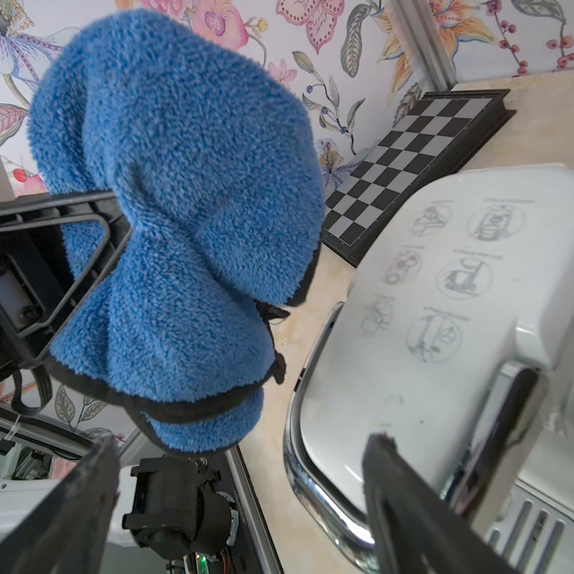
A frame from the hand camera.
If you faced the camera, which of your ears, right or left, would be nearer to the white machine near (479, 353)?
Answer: left
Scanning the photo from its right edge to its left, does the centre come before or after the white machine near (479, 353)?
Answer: after
